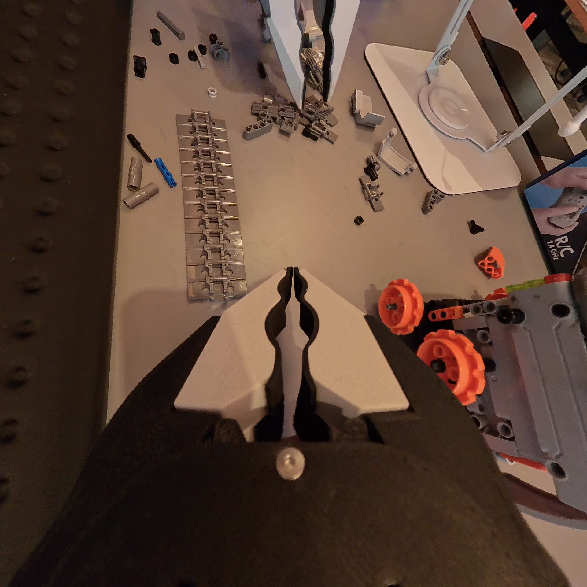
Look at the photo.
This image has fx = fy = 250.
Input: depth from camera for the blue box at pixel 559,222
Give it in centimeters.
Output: Estimated at 27 cm.
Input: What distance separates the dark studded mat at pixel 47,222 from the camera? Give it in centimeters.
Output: It's about 13 cm away.
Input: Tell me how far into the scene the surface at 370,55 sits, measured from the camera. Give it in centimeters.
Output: Somewhere near 30 cm.
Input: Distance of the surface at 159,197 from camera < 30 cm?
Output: yes
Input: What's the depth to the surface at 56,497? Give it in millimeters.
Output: Depth: 105 mm.
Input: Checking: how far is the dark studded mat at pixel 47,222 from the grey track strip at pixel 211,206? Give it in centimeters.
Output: approx 9 cm
